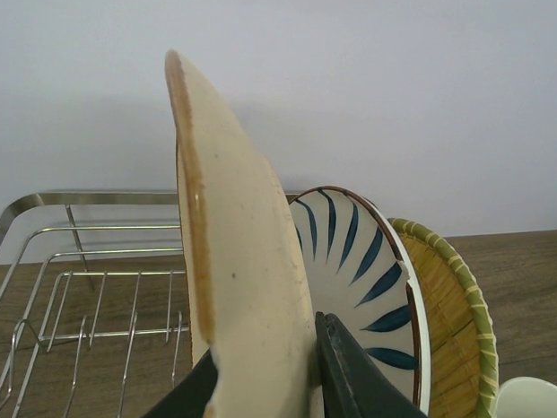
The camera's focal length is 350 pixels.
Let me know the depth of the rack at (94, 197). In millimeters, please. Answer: 281
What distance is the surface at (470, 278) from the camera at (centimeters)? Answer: 18.8
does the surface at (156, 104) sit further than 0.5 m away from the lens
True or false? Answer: false
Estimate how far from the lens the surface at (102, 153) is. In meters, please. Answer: 0.279
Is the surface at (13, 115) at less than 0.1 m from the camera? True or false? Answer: false
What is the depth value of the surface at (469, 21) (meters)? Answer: 0.255
